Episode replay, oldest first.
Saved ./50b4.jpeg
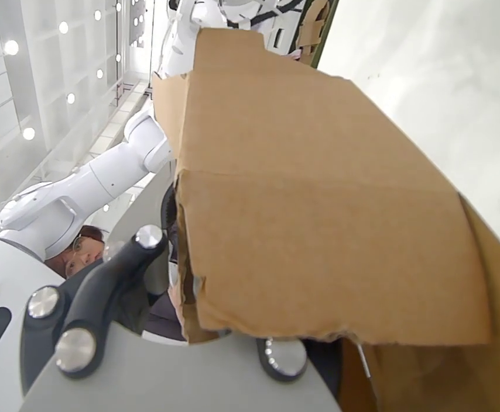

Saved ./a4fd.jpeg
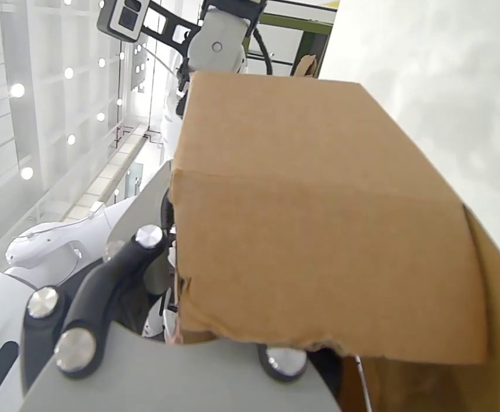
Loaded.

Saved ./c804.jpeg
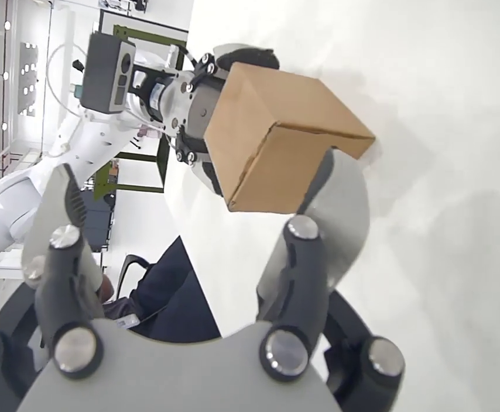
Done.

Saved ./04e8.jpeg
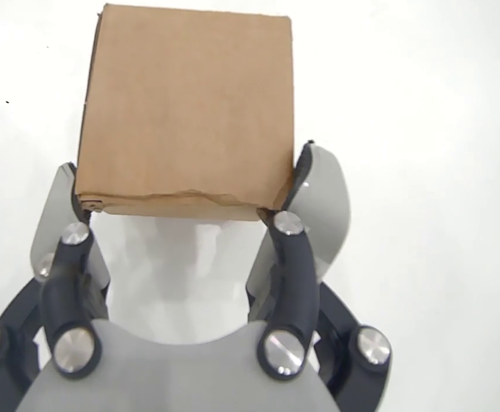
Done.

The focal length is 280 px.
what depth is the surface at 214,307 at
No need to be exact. 176 mm
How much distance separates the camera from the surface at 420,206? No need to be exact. 207 mm
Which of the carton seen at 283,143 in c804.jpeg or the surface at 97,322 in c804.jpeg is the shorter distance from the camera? the surface at 97,322 in c804.jpeg
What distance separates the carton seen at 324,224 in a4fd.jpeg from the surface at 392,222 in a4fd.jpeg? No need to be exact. 19 mm
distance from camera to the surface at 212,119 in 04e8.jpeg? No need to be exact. 92 mm
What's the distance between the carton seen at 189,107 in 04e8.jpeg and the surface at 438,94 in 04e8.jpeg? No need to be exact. 207 mm
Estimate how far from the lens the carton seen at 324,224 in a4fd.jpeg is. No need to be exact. 73 mm
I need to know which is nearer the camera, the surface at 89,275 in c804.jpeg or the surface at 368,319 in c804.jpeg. the surface at 89,275 in c804.jpeg
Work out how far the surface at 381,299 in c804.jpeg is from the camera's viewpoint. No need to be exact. 203 mm
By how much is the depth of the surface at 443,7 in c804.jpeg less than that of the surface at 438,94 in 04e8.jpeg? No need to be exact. 62 mm
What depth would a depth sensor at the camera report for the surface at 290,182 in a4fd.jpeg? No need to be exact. 75 mm
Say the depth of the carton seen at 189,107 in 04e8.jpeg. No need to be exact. 91 mm
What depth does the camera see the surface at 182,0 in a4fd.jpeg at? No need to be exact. 5311 mm
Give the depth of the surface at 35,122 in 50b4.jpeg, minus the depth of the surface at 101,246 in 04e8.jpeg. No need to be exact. 4073 mm
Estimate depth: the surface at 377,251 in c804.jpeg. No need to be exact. 204 mm
